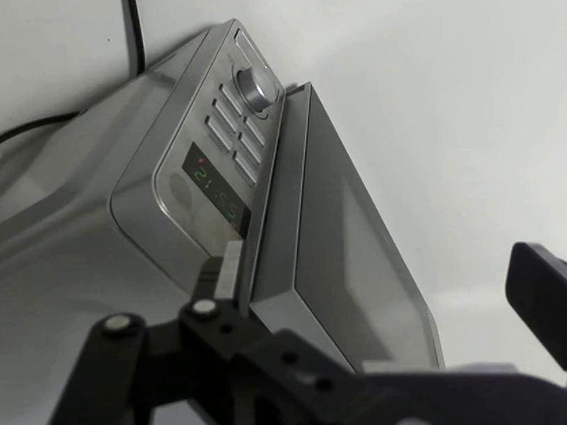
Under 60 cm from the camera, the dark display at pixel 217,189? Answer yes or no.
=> yes
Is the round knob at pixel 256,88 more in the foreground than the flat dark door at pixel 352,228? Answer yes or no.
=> yes
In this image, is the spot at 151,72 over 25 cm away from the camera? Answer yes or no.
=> yes
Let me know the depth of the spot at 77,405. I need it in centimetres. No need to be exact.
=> around 8 cm
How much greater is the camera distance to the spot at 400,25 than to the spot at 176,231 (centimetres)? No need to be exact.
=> around 18 cm
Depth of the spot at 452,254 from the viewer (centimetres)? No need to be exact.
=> around 55 cm
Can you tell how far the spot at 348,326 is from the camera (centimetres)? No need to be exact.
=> around 28 cm
